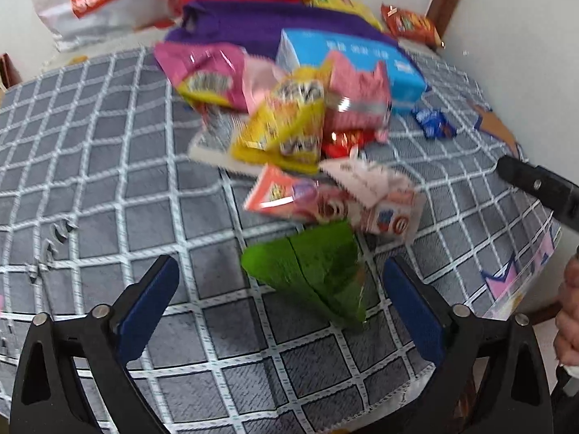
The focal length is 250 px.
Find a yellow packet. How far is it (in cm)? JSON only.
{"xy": [286, 124], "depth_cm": 15.9}
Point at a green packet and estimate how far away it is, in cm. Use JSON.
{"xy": [319, 267], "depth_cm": 11.1}
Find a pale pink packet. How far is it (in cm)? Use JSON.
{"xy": [372, 181], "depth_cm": 16.8}
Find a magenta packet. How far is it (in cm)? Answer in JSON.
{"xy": [209, 74], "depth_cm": 18.6}
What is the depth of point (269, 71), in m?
0.198
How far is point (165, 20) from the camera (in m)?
0.362
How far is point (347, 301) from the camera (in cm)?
12.0
